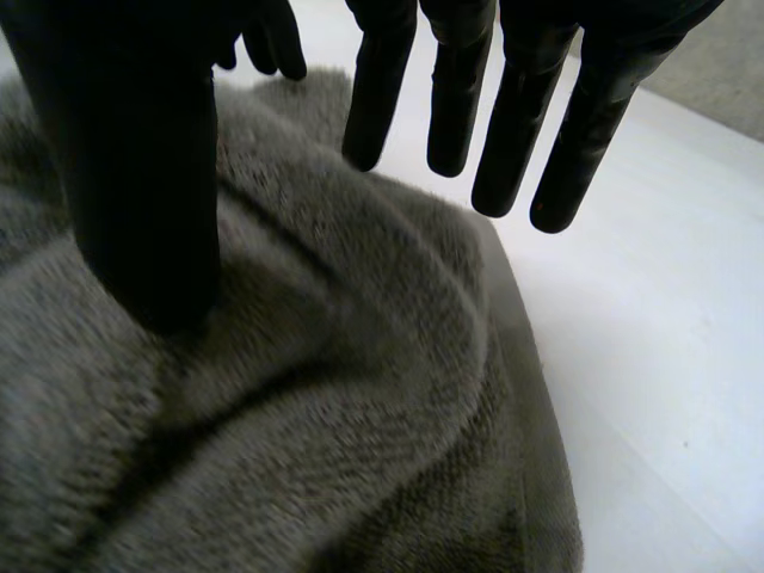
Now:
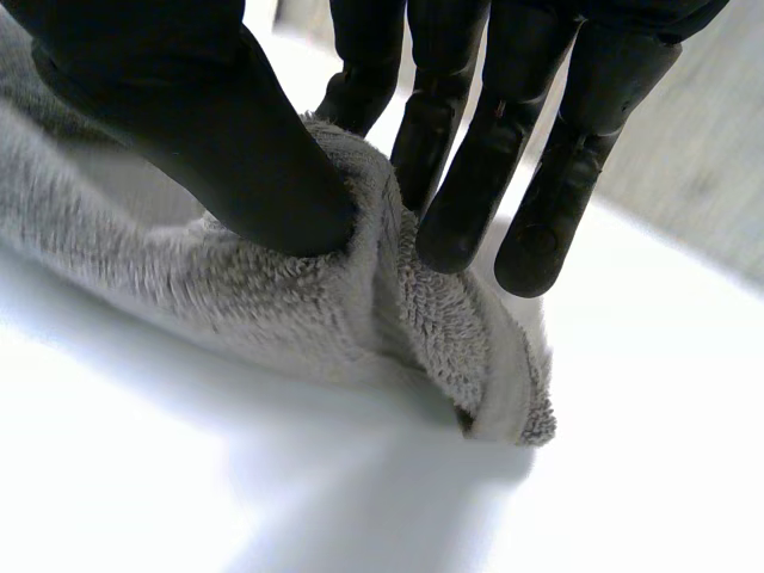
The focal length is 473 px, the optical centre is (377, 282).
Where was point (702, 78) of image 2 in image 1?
out of view
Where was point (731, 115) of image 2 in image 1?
out of view
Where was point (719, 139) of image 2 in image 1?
out of view
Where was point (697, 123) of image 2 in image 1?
out of view
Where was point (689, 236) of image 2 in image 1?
out of view
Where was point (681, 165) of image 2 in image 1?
out of view
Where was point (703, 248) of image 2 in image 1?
out of view
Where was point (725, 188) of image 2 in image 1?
out of view
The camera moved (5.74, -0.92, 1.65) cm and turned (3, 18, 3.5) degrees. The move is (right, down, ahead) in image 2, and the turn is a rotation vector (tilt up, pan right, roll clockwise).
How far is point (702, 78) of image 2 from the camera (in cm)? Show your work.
In image 1: out of view, so can't triangulate
Estimated depth ~ 50.7 cm
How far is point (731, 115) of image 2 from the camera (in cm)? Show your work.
In image 1: out of view, so can't triangulate
Estimated depth ~ 49.9 cm
